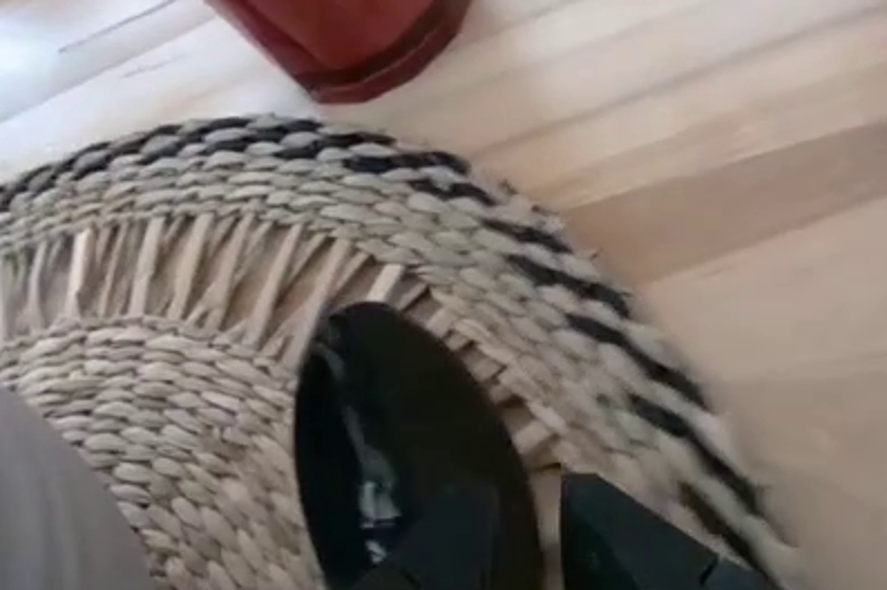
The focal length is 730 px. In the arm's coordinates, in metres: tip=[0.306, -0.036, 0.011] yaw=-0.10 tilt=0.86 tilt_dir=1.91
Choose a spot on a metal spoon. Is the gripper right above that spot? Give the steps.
Metal spoon: pixel (401, 465)
Going straight down, the gripper lands at: (581, 518)
Gap right in the picture: about -0.021 m
Gap up in the picture: about 0.005 m
Picture right, in the arm's axes = (cos(yaw), sin(yaw)) = (cos(-0.10), sin(-0.10)) = (0.995, -0.100)
Picture up, in the arm's axes = (-sin(yaw), cos(yaw)) = (0.100, 0.995)
Move = gap right * picture right + gap up * picture up = -0.021 * (0.995, -0.100) + 0.005 * (0.100, 0.995) = (-0.020, 0.007) m
Goal = tip + move = (0.306, -0.036) + (-0.020, 0.007) = (0.286, -0.029) m
Distance to move = sqrt((-0.020)^2 + 0.007^2) = 0.021 m
Lined up (within 0.02 m)? 0.021 >= 0.02, so no
